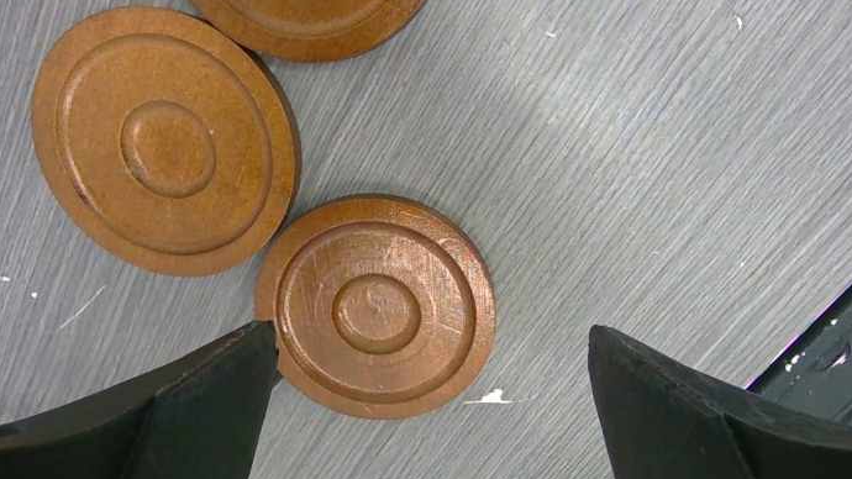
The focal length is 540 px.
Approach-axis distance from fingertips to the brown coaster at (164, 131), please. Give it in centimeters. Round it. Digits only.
10

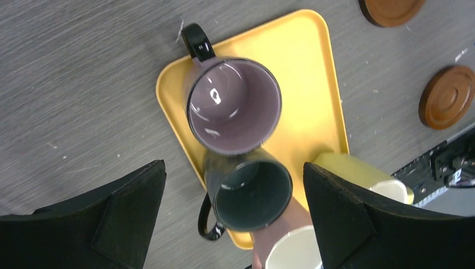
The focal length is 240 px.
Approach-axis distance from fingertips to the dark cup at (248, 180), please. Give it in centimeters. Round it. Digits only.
9

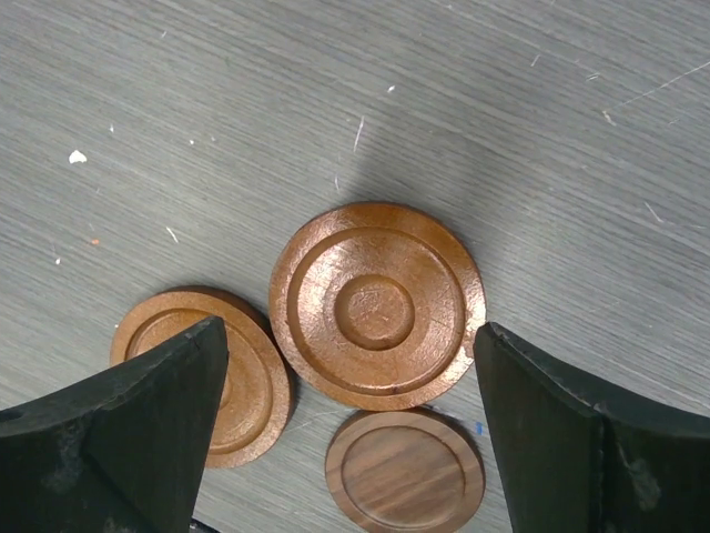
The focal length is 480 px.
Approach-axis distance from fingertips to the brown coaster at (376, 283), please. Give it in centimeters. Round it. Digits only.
7

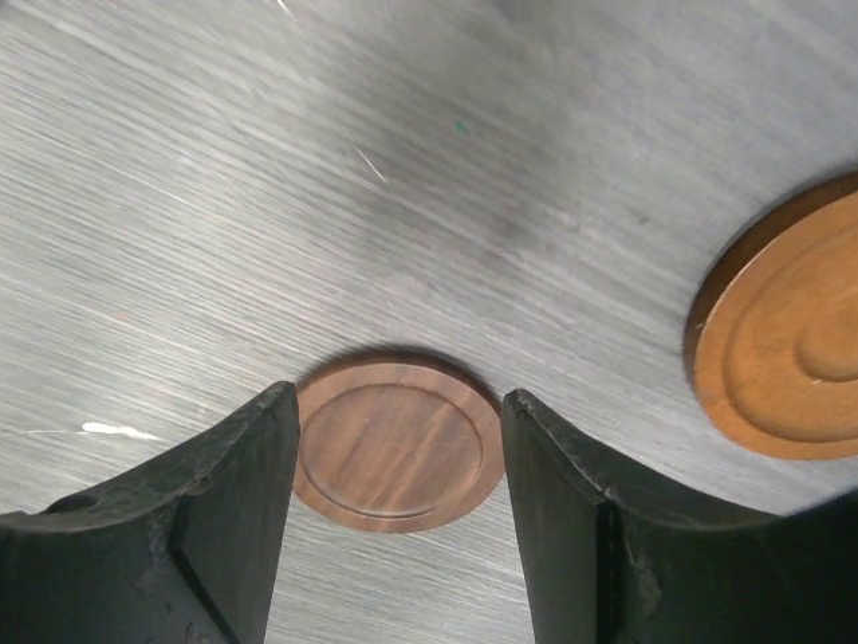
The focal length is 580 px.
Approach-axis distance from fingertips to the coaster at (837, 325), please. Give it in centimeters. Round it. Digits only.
4

